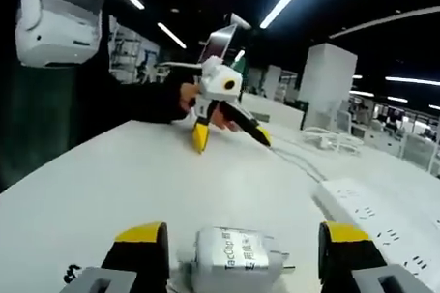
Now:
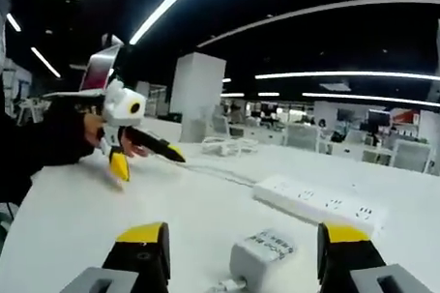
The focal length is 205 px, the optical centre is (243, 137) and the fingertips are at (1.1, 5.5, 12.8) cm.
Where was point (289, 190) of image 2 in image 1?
[351, 200]
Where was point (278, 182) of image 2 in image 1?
[346, 187]
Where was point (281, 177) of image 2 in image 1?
[354, 183]
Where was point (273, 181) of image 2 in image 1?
[340, 184]
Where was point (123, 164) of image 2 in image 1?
[203, 135]
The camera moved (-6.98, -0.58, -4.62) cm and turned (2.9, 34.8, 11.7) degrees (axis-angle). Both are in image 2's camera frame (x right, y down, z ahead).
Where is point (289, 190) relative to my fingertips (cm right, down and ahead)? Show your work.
Match in image 1: (351, 200)
Lens distortion: too large to triangulate
Depth ≈ 29.9 cm
Right of the camera ≈ 7.0 cm
Down from the camera ≈ 7.9 cm
From the fingertips = (right, down, depth) - fingertips = (7.0, 7.9, 29.9) - (1.1, 5.5, 12.8) = (5.9, 2.4, 17.1) cm
Between the fingers? no
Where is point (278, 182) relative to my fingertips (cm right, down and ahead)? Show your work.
Match in image 1: (346, 187)
Lens distortion: too large to triangulate
Depth ≈ 32.7 cm
Right of the camera ≈ 5.8 cm
Down from the camera ≈ 7.3 cm
From the fingertips = (right, down, depth) - fingertips = (5.8, 7.3, 32.7) - (1.1, 5.5, 12.8) = (4.7, 1.8, 19.9) cm
Between the fingers? no
